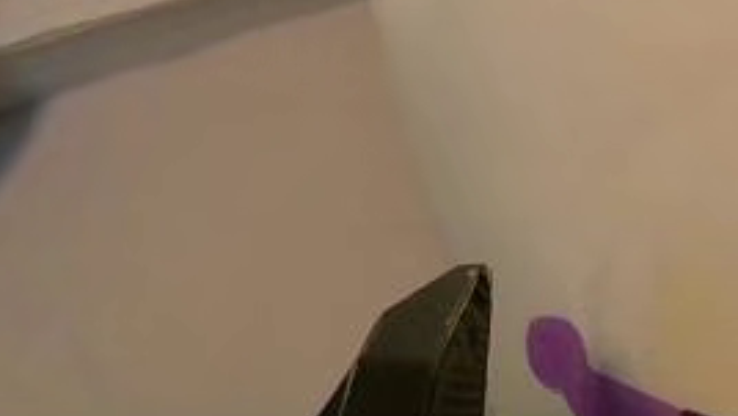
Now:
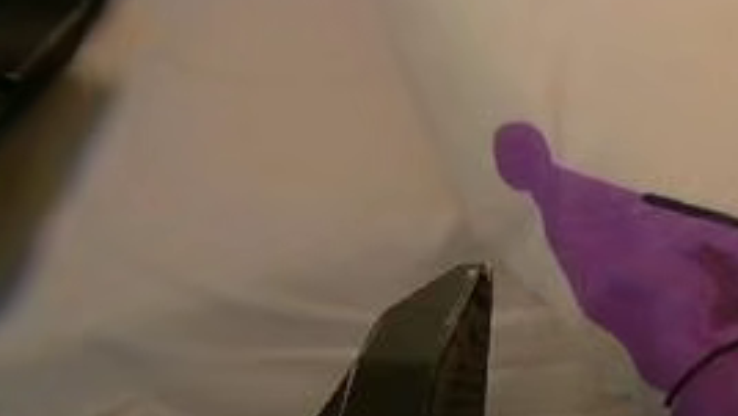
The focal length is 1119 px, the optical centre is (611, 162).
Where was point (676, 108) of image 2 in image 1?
[725, 319]
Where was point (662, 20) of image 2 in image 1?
[715, 220]
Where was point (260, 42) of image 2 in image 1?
[290, 193]
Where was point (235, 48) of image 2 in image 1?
[264, 196]
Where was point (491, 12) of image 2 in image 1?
[532, 194]
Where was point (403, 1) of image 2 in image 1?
[440, 171]
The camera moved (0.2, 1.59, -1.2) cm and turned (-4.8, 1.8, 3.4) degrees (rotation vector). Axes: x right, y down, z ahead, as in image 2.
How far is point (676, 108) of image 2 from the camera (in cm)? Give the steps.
Same point in image 1: (725, 319)
Lens distortion: small
Without the rotation = (725, 319) rotated by (4.8, -1.8, -3.4) degrees = (695, 218)
Parallax in y = 218 − 108 = 110 px
Pixels from centre = 218 − 162 = 56 px
Depth = (focal length × move down − pixels from centre × move ahead) / parallax = (1119 × 1.59 − 56 × (-1.2)) / 110 = (1779.21 − (-67.2)) / 110 = 1846.41 / 110 = 16.8 cm
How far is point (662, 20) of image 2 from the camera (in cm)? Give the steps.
Same point in image 1: (715, 220)
Lens distortion: small
Without the rotation = (715, 220) rotated by (4.8, -1.8, -3.4) degrees = (680, 121)
Parallax in y = 121 − 20 = 101 px
Pixels from centre = 121 − 162 = -41 px
Depth = (focal length × move down − pixels from centre × move ahead) / parallax = (1119 × 1.59 − (-41) × (-1.2)) / 101 = (1779.21 − 49.2) / 101 = 1730.01 / 101 = 17.1 cm
